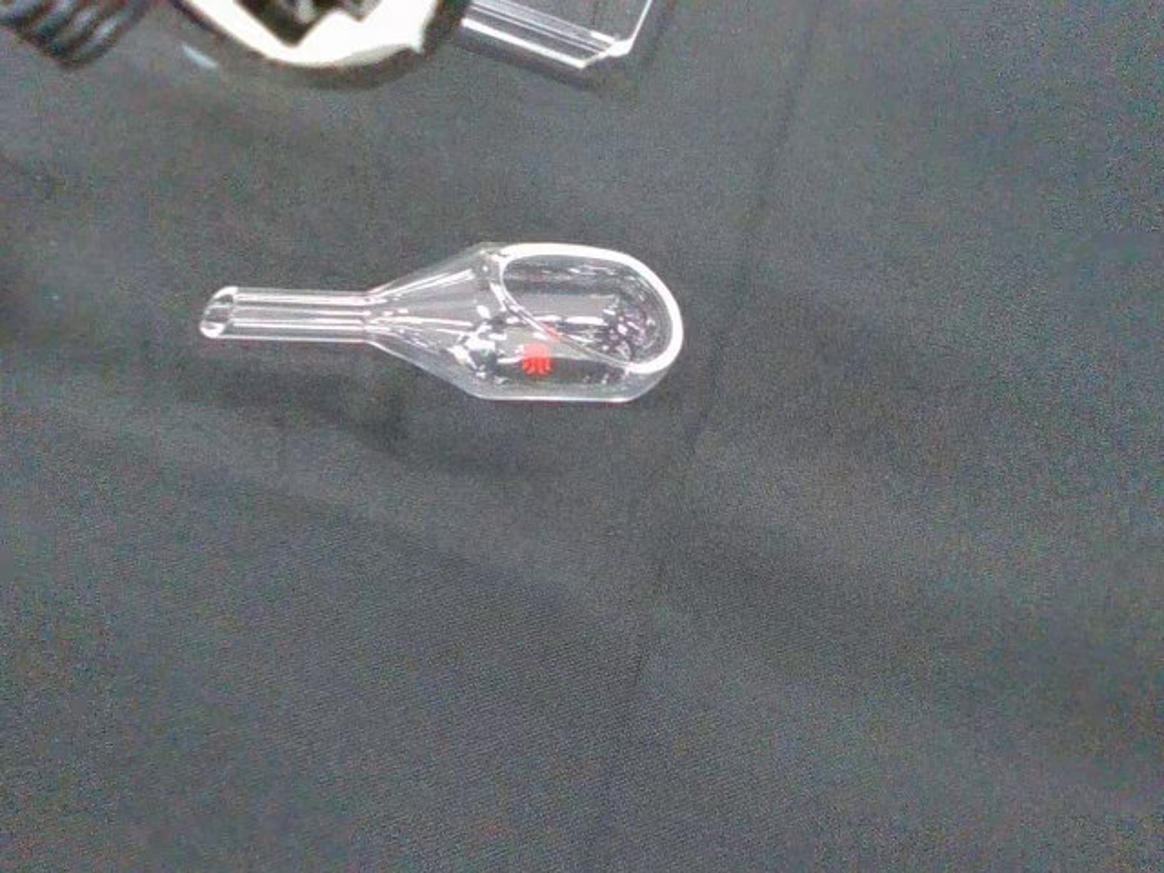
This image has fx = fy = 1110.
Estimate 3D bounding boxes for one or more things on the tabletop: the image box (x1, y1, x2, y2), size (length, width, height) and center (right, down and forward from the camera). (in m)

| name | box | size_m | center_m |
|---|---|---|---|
| clear glass scoop | [200, 244, 684, 404] | [0.106, 0.032, 0.028] | [-0.030, -0.028, 0.253] |

